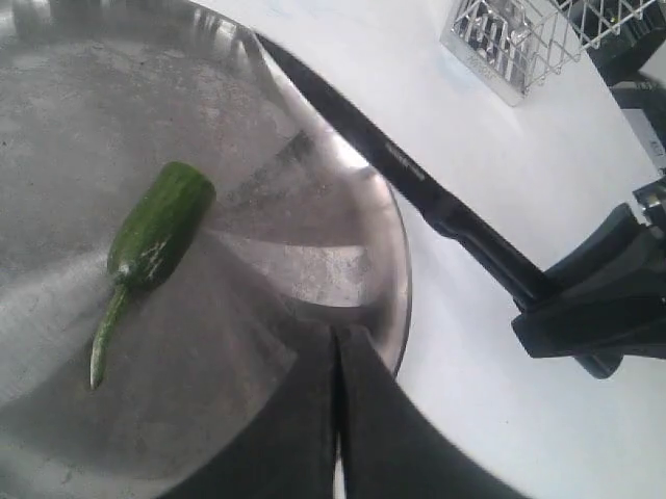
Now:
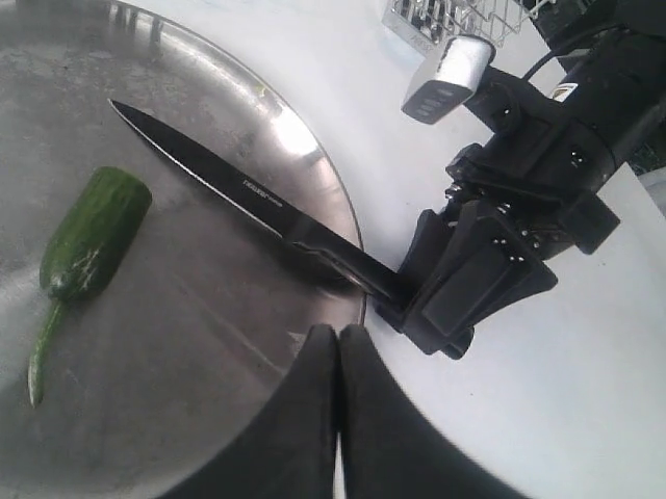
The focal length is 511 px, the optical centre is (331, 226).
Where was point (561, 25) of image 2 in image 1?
[609, 55]
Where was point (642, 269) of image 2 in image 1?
out of view
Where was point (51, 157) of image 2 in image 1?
[124, 148]
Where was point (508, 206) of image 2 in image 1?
moved
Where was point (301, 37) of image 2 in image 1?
[361, 50]
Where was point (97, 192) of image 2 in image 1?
[167, 186]
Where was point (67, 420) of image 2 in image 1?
[121, 404]
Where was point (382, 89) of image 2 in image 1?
[436, 107]
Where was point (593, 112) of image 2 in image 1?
moved
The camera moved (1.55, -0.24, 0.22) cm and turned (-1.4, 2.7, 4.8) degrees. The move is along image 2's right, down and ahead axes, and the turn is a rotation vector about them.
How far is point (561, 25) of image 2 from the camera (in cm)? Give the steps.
Match in image 1: (609, 55)
Lens distortion: small
Corrected for the turn = (609, 55) rotated by (1.4, -2.7, -4.8) degrees = (565, 24)
Disparity in x = 565 - 561 = 4 px, too small to triangulate
Depth by eye: about 215.3 cm
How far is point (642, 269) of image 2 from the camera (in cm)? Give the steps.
Match in image 1: out of view, so can't triangulate
Depth by eye: about 52.1 cm
